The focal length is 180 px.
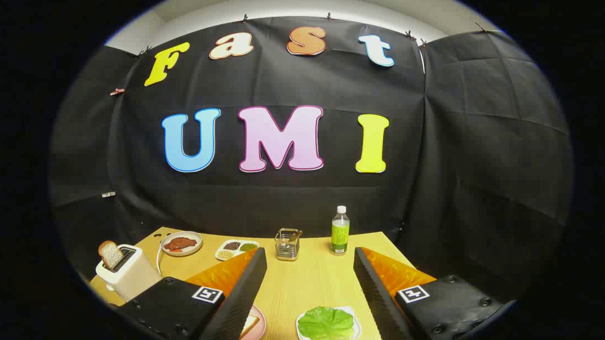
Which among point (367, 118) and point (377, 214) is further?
point (377, 214)

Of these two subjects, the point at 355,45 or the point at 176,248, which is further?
the point at 355,45

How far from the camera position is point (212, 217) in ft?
2.59

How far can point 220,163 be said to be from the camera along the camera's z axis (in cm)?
76.0

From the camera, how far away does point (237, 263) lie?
0.11 m

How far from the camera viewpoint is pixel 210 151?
2.447ft

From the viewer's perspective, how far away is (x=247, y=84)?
28.36 inches

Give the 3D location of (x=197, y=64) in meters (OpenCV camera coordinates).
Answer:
(-0.565, -0.644, 0.678)

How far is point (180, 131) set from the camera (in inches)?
28.29

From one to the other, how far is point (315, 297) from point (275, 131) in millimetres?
709

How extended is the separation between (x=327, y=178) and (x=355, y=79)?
57.3 centimetres

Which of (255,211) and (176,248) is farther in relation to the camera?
(255,211)

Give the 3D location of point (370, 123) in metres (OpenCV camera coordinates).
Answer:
(0.315, -0.252, 0.788)

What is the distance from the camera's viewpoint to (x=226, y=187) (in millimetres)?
778

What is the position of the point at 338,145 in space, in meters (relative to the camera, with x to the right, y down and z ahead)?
(0.160, -0.126, 0.791)

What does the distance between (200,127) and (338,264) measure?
2.846ft

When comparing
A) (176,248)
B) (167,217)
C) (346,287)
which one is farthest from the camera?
(167,217)

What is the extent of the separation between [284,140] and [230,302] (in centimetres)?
73.8

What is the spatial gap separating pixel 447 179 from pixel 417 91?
1.914ft

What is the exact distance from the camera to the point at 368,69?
752mm

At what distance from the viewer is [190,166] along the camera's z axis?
0.75 meters

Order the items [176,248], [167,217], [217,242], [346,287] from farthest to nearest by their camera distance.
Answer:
[167,217]
[217,242]
[176,248]
[346,287]

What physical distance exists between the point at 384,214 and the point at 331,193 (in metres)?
0.34
